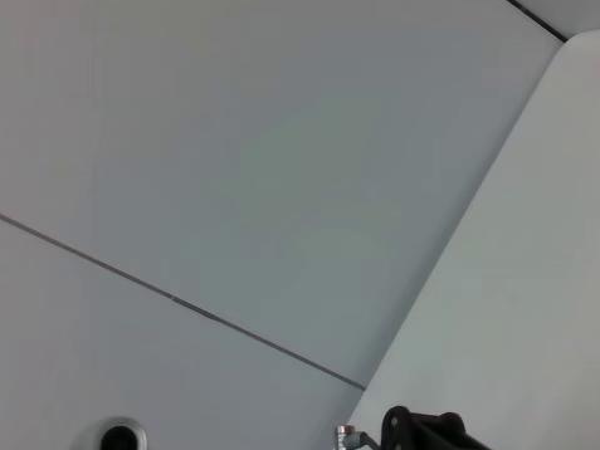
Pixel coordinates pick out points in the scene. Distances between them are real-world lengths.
point <377, 79> to point <345, 254> dist: 17.3cm
point <532, 44> depth estimate: 76.7cm
viewer distance to point <478, 209>: 73.7cm
depth to point <199, 97>: 69.4cm
camera range to point <520, 131>: 74.2cm
viewer distance to point <377, 79>: 73.5cm
point <345, 254> depth estimate: 75.3cm
